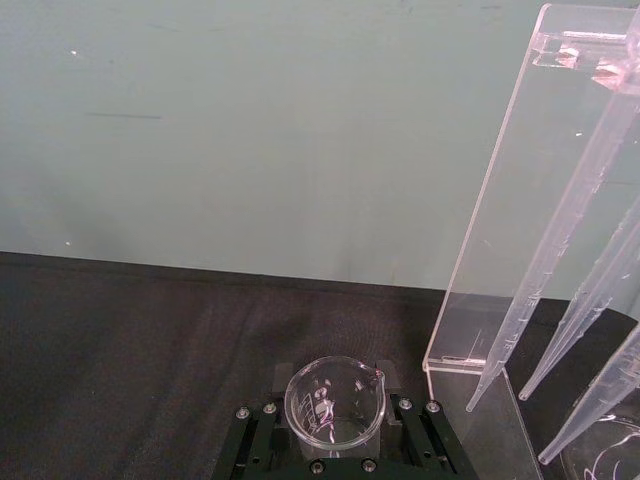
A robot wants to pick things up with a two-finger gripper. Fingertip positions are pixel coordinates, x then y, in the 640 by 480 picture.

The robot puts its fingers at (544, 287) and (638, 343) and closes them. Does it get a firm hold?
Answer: No

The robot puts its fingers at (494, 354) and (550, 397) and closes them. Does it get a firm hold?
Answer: No

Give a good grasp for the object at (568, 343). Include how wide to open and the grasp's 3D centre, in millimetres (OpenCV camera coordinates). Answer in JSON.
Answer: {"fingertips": [[521, 308], [614, 372]], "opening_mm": 61, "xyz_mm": [156, 62, 248]}

